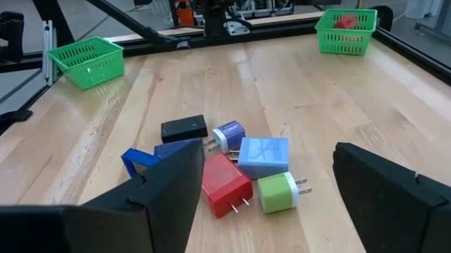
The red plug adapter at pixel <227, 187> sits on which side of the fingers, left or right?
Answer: Should be left.
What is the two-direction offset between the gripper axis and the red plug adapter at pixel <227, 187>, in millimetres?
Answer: Move the gripper 24mm left and 112mm down.
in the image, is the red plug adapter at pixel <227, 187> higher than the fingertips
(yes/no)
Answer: No.
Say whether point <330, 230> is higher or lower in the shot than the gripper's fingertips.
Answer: Point <330, 230> is lower in the shot.
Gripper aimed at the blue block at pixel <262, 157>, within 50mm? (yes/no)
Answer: No
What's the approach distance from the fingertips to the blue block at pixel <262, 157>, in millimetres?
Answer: Around 159mm forward.
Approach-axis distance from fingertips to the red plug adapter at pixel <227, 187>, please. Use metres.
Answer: Around 0.123m to go.
